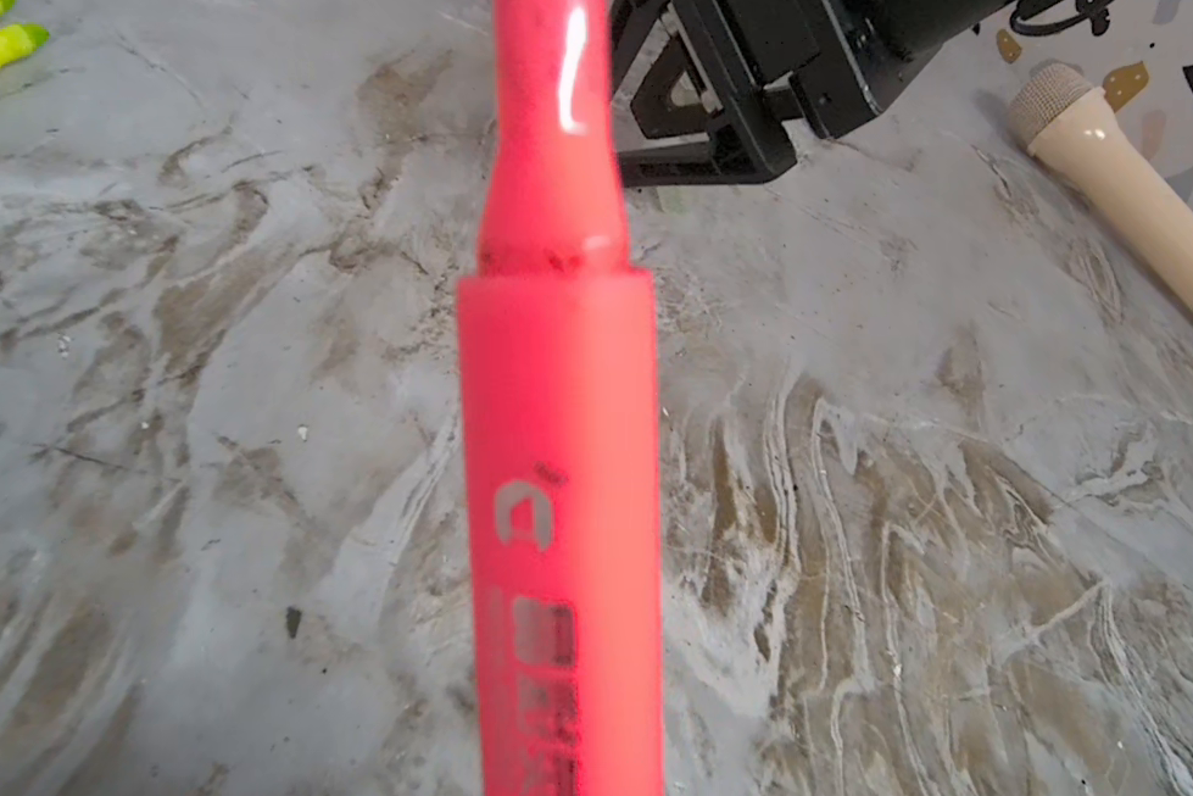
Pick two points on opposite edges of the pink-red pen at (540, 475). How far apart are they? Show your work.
Real size ≈ 1.3 cm
Opposite edges: (467, 478), (657, 471)
Size in pixels = sqrt((657 - 467)^2 + (478 - 471)^2) = 190 px
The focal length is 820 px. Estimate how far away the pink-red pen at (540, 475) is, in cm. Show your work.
Depth = focal length * real size / size in pixels = 820 * 1.3 / 190 = 5.6 cm
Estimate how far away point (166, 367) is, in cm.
20.9
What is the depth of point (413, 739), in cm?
18.7
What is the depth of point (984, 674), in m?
0.270
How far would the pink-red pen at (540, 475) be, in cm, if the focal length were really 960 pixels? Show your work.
Depth = focal length * real size / size in pixels = 960 * 1.3 / 190 = 6.6 cm
